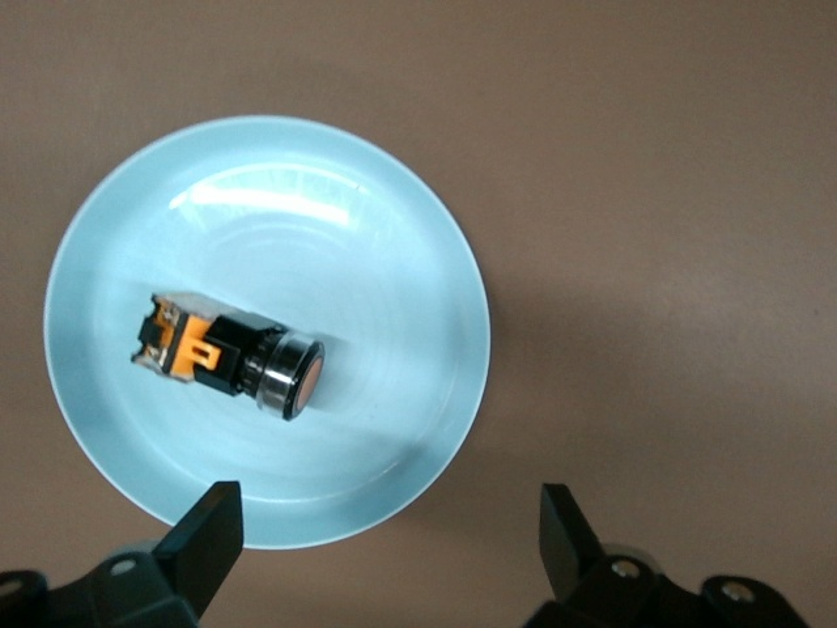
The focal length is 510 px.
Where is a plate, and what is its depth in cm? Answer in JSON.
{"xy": [378, 234], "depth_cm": 22.5}
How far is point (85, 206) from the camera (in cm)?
20.6
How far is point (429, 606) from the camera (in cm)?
25.8
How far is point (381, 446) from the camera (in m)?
0.237
